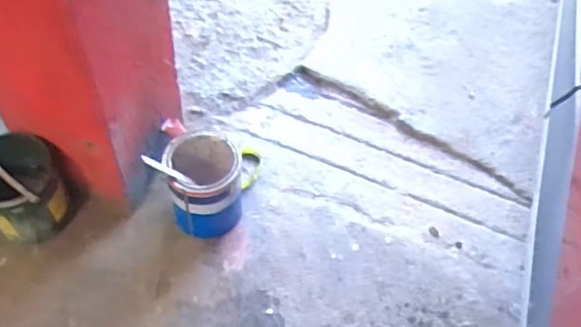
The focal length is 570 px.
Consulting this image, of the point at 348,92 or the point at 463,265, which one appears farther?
the point at 348,92

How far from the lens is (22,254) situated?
1.292 m

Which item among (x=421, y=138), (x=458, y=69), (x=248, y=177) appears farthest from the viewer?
(x=458, y=69)

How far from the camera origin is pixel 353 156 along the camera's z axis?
1.566 meters

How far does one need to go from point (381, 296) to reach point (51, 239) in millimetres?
770

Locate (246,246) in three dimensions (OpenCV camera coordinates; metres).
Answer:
(-0.105, 0.198, 1.353)

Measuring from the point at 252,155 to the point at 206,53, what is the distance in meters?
0.399

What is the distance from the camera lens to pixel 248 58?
5.672ft

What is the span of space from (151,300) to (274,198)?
0.382 meters

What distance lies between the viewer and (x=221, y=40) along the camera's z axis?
173.8 cm

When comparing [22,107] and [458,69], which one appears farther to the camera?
[458,69]

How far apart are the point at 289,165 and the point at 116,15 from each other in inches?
26.83

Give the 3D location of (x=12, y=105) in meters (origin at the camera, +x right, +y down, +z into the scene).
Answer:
(-0.548, -0.114, 1.116)

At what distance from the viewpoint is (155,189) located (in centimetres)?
135.7

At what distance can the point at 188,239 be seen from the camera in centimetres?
134.6

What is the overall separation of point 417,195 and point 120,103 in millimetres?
812

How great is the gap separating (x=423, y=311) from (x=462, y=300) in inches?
3.94

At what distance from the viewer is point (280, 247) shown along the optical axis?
4.444 feet

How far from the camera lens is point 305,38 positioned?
5.955ft

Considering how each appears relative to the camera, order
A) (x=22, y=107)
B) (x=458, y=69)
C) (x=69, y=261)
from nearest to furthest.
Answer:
1. (x=22, y=107)
2. (x=69, y=261)
3. (x=458, y=69)

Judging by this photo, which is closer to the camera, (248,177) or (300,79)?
(248,177)

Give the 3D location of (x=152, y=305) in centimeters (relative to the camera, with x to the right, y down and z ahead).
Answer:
(-30.5, 31.3, 125.0)

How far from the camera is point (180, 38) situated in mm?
1712
